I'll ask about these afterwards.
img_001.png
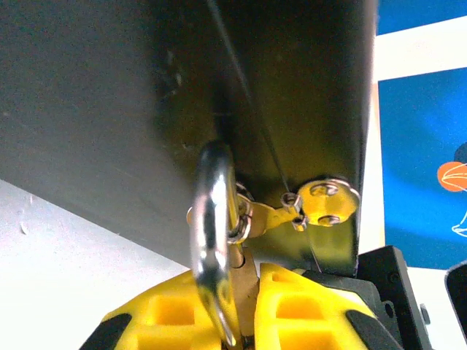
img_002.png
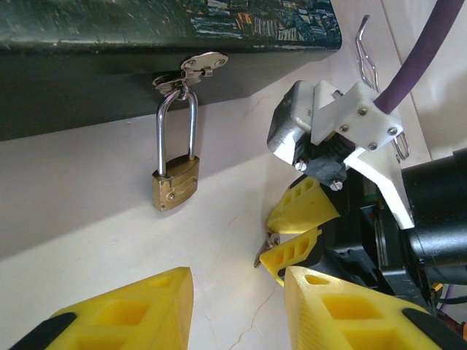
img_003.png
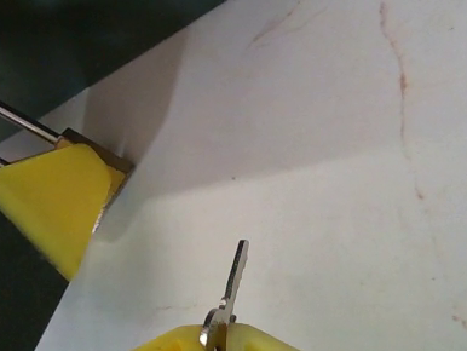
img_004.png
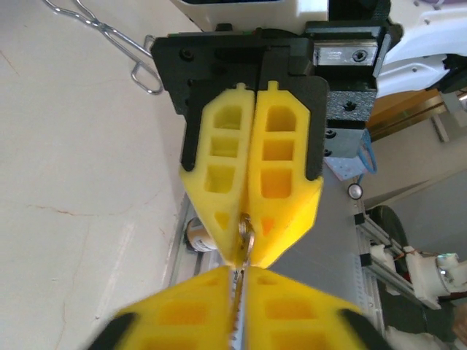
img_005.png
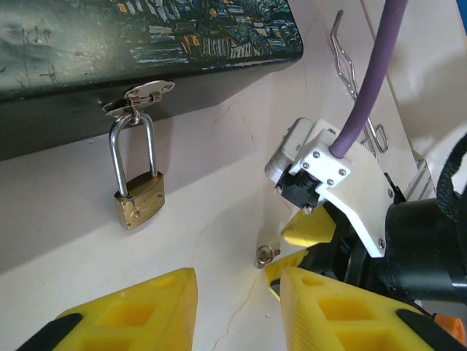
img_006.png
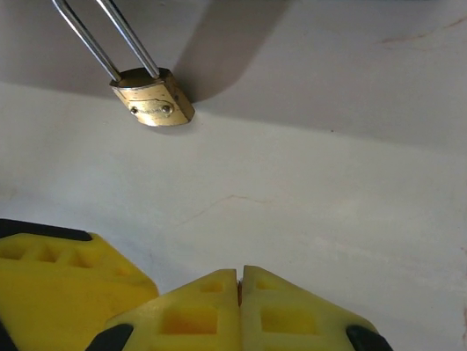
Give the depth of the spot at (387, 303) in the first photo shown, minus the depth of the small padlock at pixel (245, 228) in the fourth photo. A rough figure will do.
4 centimeters

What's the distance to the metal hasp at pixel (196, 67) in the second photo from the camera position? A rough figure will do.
12 centimeters

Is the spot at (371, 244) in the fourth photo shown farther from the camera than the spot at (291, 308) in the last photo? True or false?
True

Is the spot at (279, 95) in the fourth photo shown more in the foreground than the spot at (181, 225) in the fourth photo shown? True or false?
True

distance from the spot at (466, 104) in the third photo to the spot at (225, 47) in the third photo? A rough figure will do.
7 centimeters

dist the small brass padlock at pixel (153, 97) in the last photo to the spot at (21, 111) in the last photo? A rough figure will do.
12 centimeters

